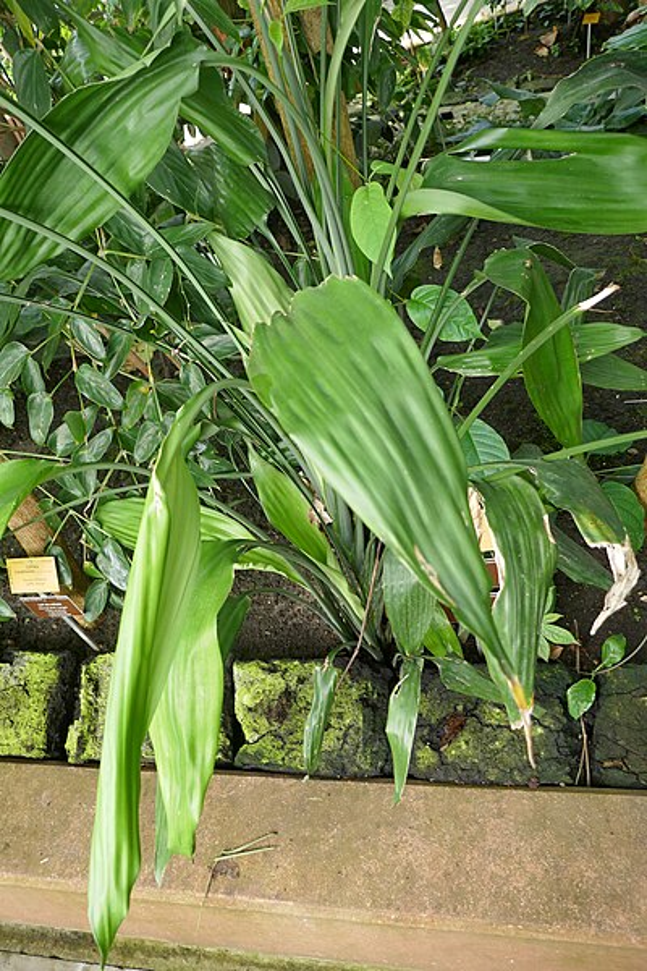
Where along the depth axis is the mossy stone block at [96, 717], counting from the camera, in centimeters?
176.5cm.
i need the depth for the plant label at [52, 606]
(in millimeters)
1765mm.
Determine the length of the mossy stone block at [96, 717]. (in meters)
0.231m.
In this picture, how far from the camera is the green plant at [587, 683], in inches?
62.9in.
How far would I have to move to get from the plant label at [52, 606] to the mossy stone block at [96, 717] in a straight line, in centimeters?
17.0cm.
